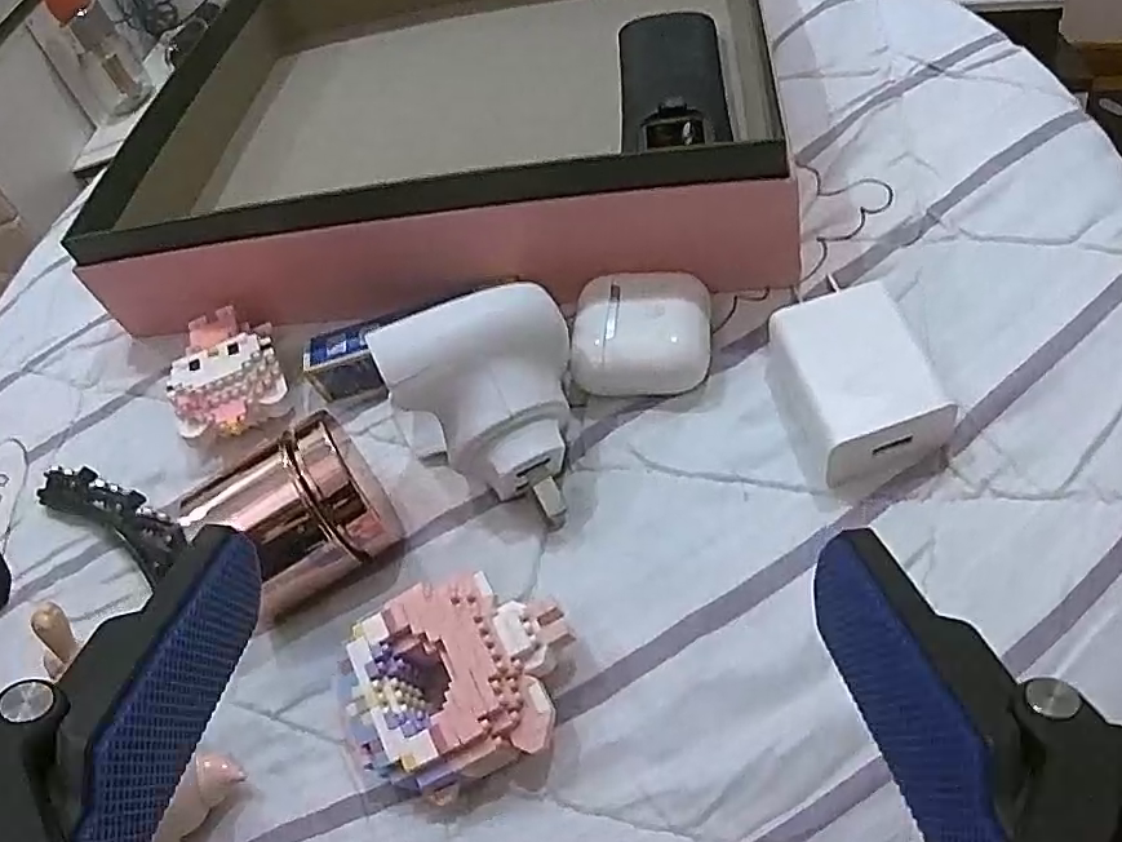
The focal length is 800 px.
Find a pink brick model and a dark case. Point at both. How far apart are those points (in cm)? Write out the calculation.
Pink brick model: pixel (448, 692), depth ≈ 17.7 cm
Dark case: pixel (672, 79), depth ≈ 31.3 cm
Gap in the image plane ≈ 20.5 cm
Depth gap = 31.3 - 17.7 = 13.6 cm
Distance = √(gap in the image plane² + depth gap²) = √(20.5² + 13.6²) = 24.6 cm
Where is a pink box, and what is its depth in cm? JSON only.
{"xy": [446, 251], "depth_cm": 26.3}
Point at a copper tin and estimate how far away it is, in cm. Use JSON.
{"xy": [310, 515], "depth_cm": 20.5}
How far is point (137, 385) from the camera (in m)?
0.31
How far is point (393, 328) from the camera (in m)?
0.22
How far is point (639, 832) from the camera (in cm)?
16.0
